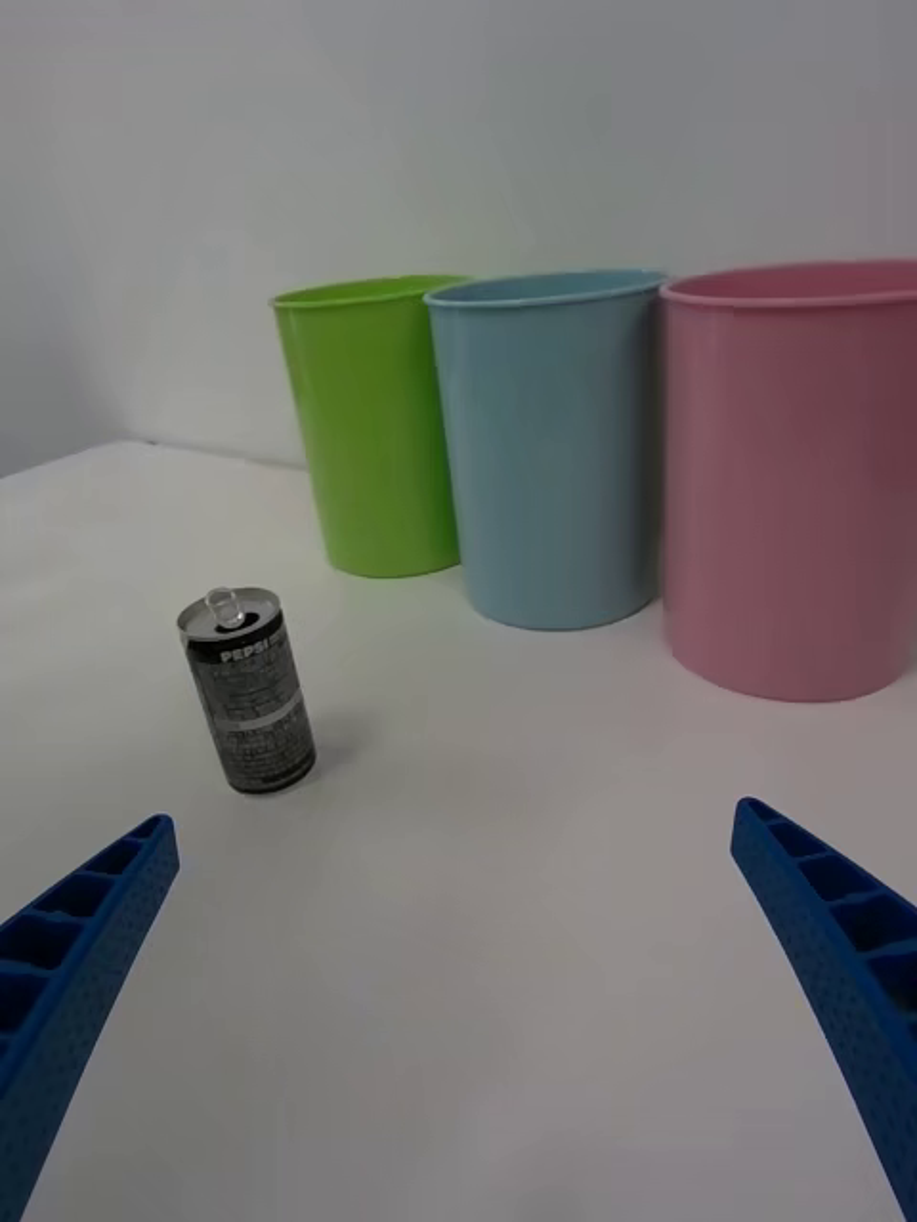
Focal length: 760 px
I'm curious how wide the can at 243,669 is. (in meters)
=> 0.050 meters
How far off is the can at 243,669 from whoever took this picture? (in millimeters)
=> 370 millimeters
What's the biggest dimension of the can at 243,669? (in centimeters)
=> 11.1 centimeters
